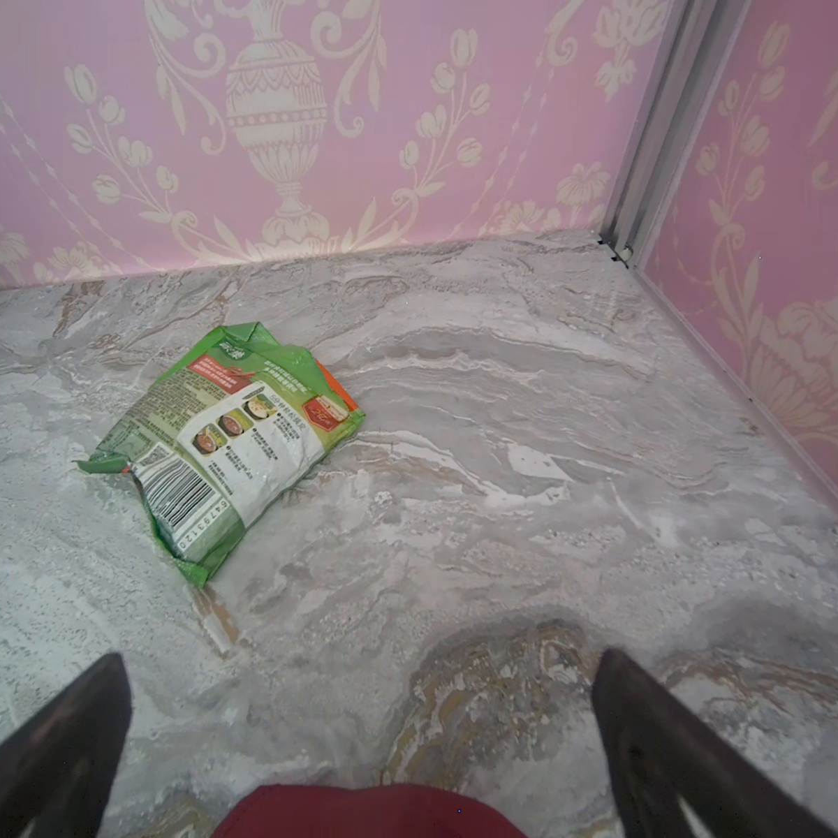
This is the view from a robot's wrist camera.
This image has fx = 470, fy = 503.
If this photo were mirrored left to right, would the green snack packet seen at (248, 411) end up on the left half?

No.

To blur out the green snack packet seen at (248, 411) for privacy, which half of the image can stay sharp, left or right?

Right.

